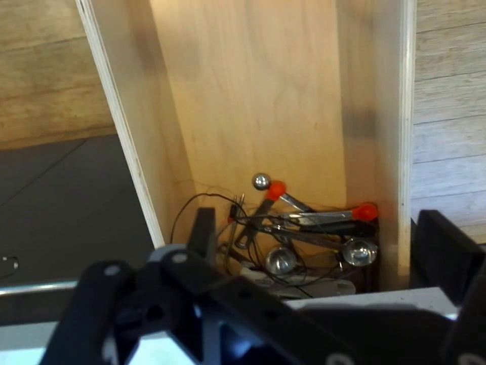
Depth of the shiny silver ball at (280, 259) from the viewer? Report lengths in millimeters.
Looking through the camera, the shiny silver ball at (280, 259) is about 469 millimeters away.
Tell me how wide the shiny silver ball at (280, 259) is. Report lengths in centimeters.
The span of the shiny silver ball at (280, 259) from edge to edge is 3.9 centimeters.
